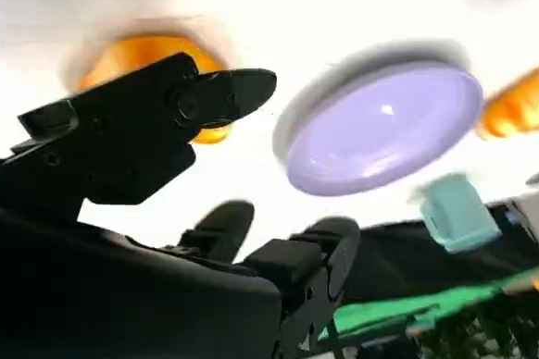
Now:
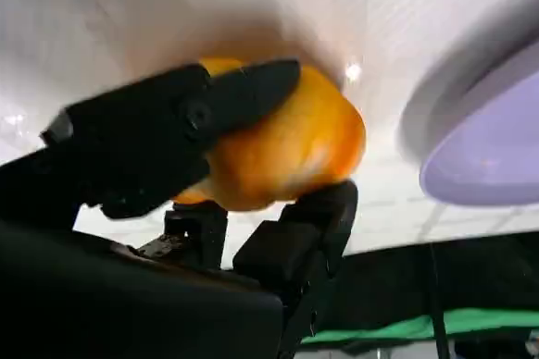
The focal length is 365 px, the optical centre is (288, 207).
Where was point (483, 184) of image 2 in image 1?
[326, 181]
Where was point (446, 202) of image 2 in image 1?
[304, 192]
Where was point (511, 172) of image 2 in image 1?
[340, 173]
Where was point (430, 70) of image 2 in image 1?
[279, 111]
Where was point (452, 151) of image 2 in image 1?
[301, 158]
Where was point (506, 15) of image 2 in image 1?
[308, 85]
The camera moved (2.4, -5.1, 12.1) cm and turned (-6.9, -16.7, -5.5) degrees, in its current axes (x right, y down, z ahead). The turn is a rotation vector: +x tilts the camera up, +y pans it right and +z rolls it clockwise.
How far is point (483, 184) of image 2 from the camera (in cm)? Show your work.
Match in image 1: (326, 181)
Lens distortion: small
Without the rotation = (326, 181) rotated by (6.9, 16.7, 5.5) degrees = (447, 142)
Shift in y = 142 − 184 = -42 px
Pixels from centre = 142 − 207 = -65 px
Depth = (focal length × move down − pixels from centre × move ahead) / shift = (365 × (-5.1) − (-65) × 12.1) / (-42) = (-1861.5 − (-786.5)) / (-42) = -1075 / (-42) = 25.6 cm
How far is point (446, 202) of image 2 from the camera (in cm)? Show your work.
Match in image 1: (304, 192)
Lens distortion: small
Without the rotation = (304, 192) rotated by (6.9, 16.7, 5.5) degrees = (420, 152)
Shift in y = 152 − 202 = -50 px
Pixels from centre = 152 − 207 = -55 px
Depth = (focal length × move down − pixels from centre × move ahead) / shift = (365 × (-5.1) − (-55) × 12.1) / (-50) = (-1861.5 − (-665.5)) / (-50) = -1196 / (-50) = 23.9 cm
